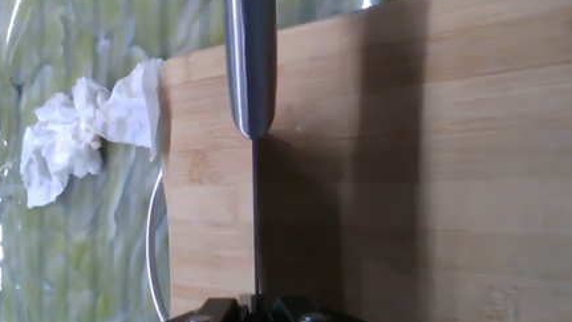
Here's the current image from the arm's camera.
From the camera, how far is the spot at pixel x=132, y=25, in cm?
41.0
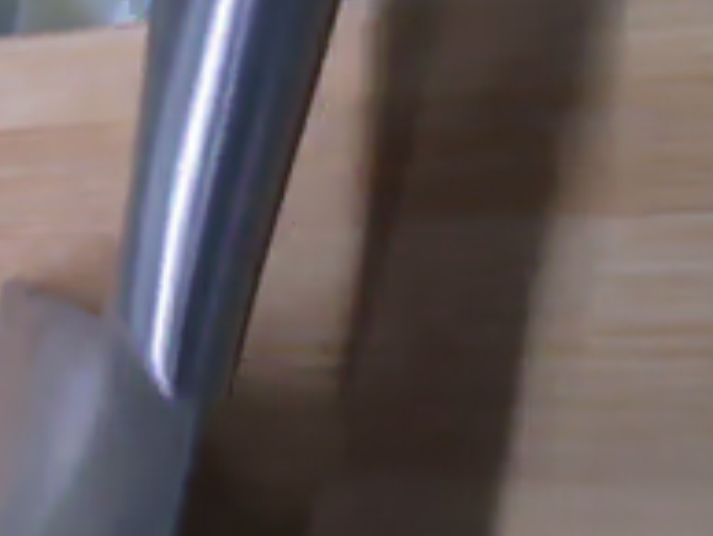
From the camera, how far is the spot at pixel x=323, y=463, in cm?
27.5
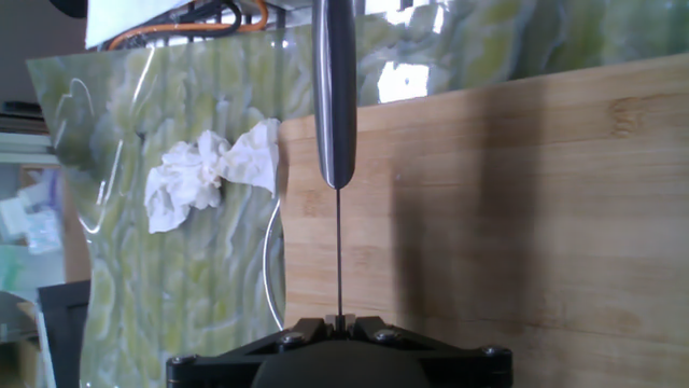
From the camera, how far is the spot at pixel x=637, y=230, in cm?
24.3
